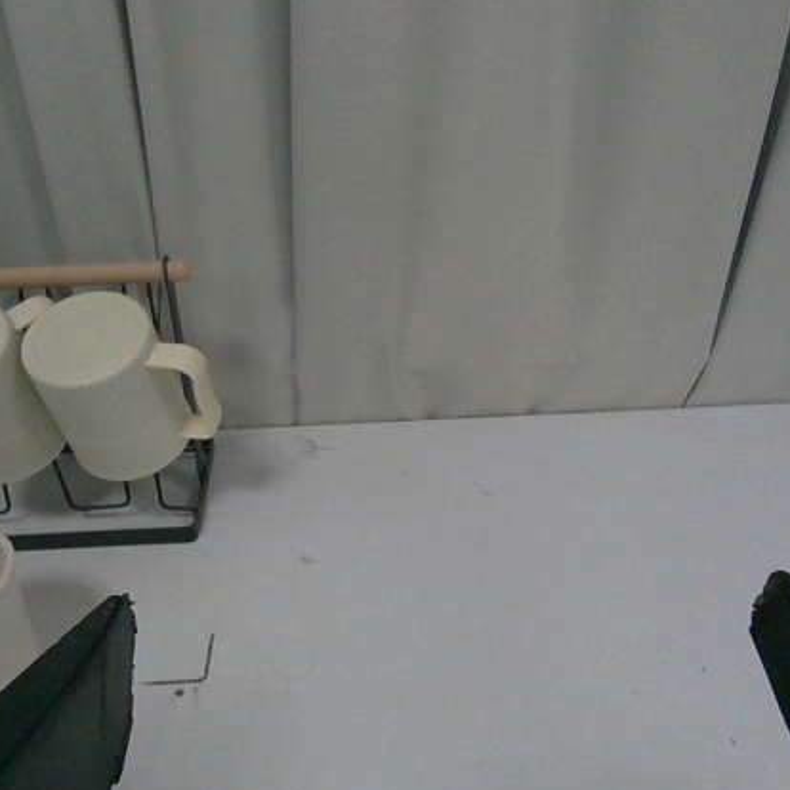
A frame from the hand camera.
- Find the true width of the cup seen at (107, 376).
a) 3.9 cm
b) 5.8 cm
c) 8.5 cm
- c)
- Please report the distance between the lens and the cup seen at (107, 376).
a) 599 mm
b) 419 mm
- b)
